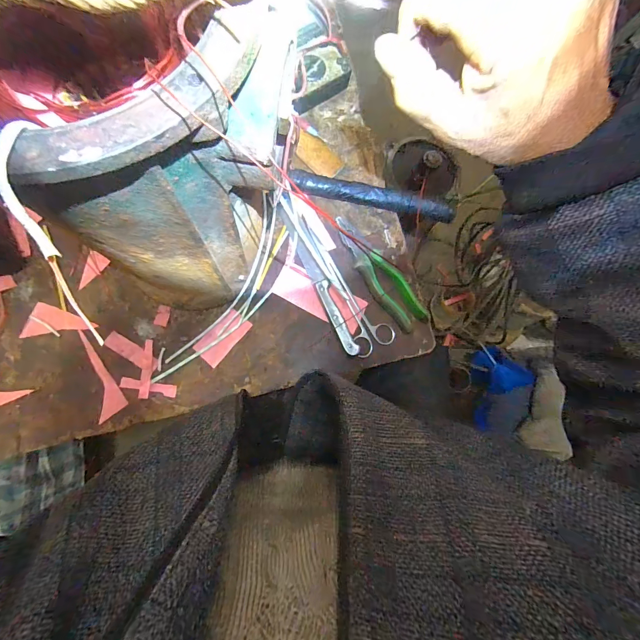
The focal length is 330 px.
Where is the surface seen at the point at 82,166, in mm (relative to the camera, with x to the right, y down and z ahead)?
(-99, -64, 128)

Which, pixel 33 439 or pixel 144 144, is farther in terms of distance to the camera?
pixel 33 439

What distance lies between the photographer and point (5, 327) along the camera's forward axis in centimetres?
41.3

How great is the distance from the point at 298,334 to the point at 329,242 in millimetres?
145

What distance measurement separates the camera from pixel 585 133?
184 millimetres

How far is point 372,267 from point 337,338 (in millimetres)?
115

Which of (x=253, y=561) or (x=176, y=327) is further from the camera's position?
(x=176, y=327)

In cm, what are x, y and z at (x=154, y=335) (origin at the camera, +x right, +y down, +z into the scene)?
(-23.0, 2.1, 44.3)

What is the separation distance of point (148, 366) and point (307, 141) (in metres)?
0.408

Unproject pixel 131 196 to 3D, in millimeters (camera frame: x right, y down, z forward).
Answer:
(-112, -74, 185)

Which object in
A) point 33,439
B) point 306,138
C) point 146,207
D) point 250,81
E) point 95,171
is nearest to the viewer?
point 95,171

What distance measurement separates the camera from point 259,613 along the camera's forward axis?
17.8cm

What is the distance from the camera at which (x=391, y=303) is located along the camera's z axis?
48.1 centimetres

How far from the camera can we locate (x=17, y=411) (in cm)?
41.0

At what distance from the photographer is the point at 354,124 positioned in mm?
527

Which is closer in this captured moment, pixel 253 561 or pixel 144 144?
pixel 144 144

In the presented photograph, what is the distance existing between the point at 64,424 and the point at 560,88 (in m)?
0.581

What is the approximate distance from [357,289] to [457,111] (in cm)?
31.6

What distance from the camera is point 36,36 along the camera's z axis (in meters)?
0.196

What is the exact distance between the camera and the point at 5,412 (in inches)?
16.10

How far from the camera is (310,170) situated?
19.45 inches

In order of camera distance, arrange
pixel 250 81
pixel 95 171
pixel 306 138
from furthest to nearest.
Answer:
pixel 306 138
pixel 250 81
pixel 95 171

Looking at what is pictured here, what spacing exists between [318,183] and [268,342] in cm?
24.4
